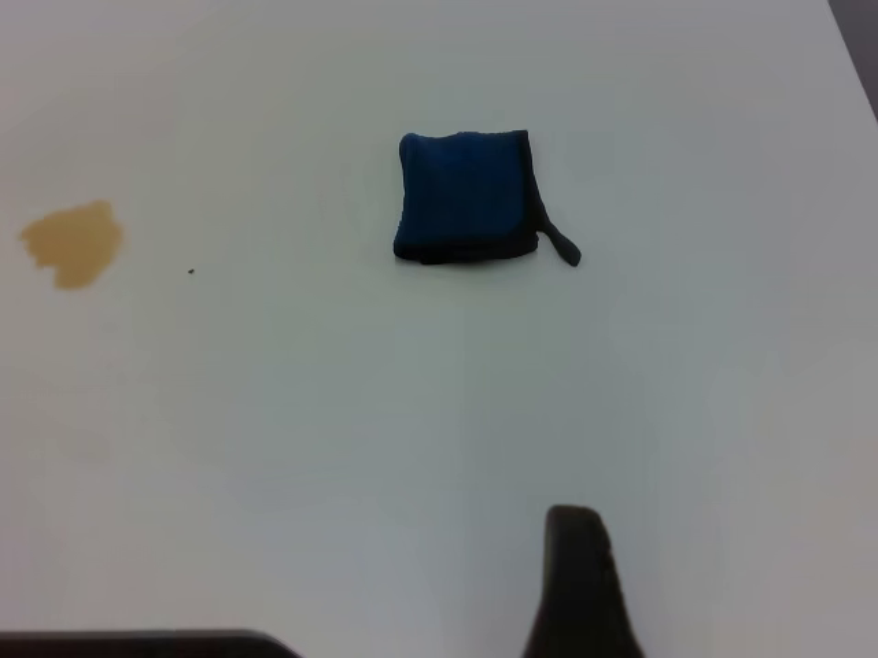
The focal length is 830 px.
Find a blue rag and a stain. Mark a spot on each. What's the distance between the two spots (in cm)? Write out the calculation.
Blue rag: pixel (473, 206), depth ~ 59.4 cm
Stain: pixel (74, 240), depth ~ 60.5 cm
Offset across the image ~ 28.8 cm
Depth offset = 60.5 - 59.4 = 1.1 cm
Straight-line distance = sqrt(offset across the image**2 + depth offset**2) = sqrt(28.8**2 + 1.1**2) = 28.8 cm
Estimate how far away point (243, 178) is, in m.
0.63
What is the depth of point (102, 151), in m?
0.65
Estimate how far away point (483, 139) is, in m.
0.63
